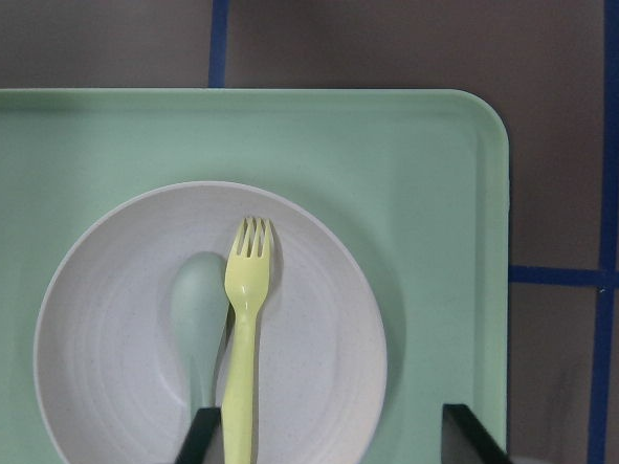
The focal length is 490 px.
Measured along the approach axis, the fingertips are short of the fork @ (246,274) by 11.9 cm.
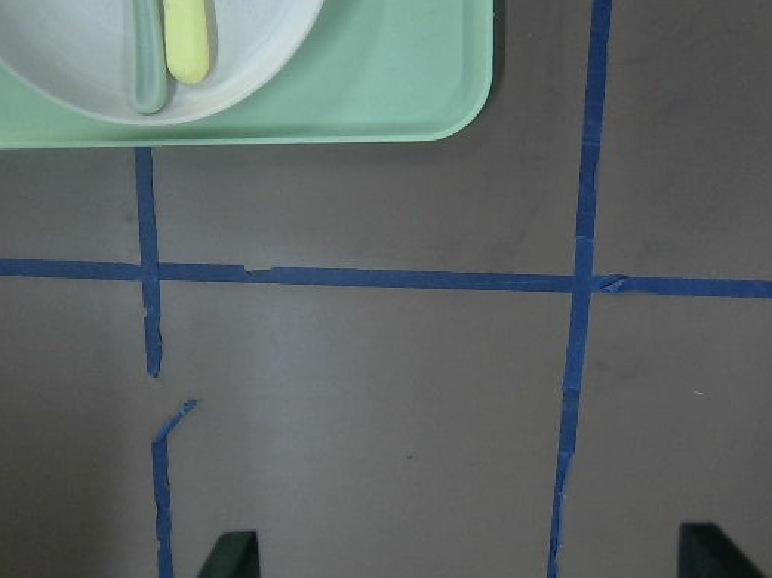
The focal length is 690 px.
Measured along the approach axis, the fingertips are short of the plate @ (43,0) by 21.4 cm.
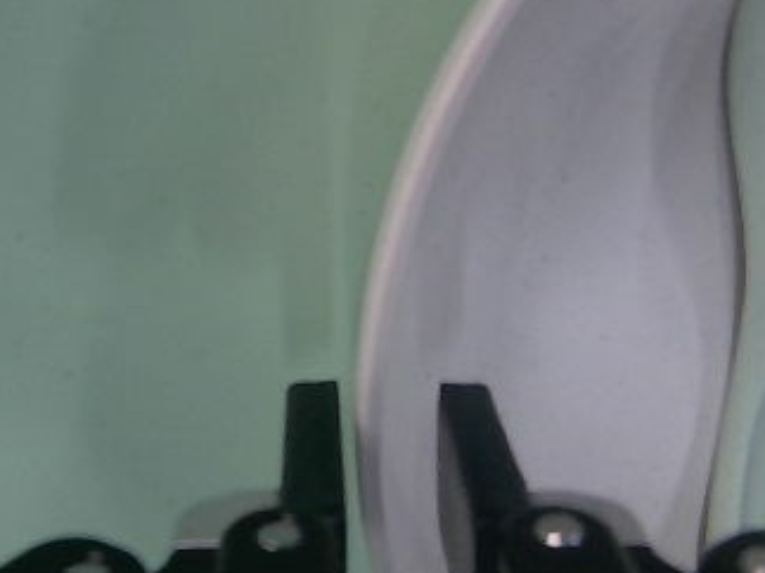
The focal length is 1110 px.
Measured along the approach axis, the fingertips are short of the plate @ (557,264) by 2.7 cm.
